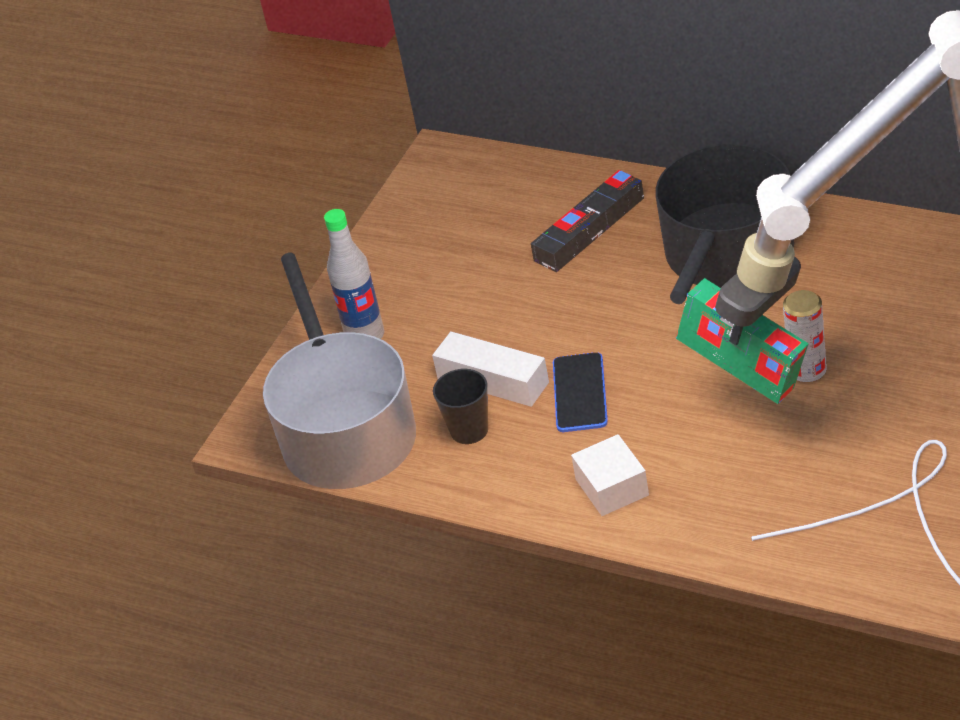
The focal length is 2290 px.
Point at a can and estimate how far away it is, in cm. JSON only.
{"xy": [808, 330], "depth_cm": 313.5}
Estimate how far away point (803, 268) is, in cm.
338.1
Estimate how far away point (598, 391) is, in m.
3.248
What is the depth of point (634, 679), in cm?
396.0
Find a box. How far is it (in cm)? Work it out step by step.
Position in the image: (587, 221)
Edge pixels: (576, 206), (599, 235)
Size in the image = sqrt((599 - 576)^2 + (235 - 206)^2) = 37 px
Real size: about 5.7 cm
Depth = focal length * real size / size in the image = 2290 * 5.7 / 37 = 352.8 cm
